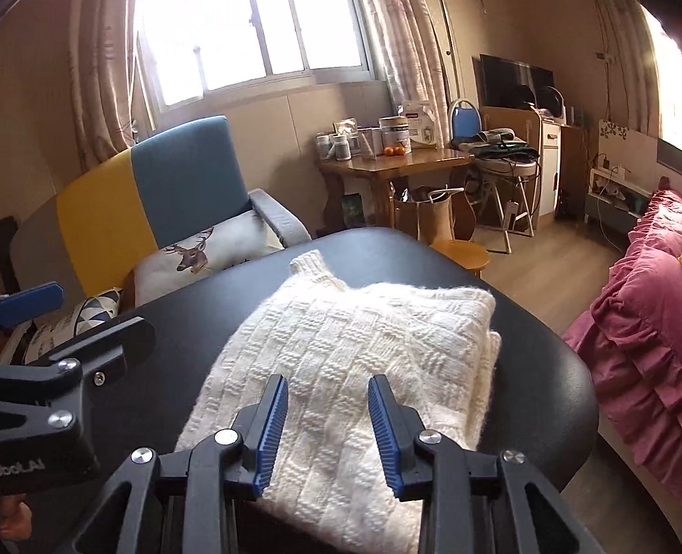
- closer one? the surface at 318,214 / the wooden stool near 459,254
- That would be the wooden stool near 459,254.
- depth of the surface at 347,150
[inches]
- Roughly 44.8 inches from the viewpoint.
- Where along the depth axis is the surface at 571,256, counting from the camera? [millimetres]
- Looks like 1270 millimetres.
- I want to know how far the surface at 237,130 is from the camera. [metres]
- Depth: 1.113 metres.
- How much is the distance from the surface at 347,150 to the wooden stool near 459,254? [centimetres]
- 62.1 centimetres
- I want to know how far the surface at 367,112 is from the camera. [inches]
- Roughly 51.4 inches.
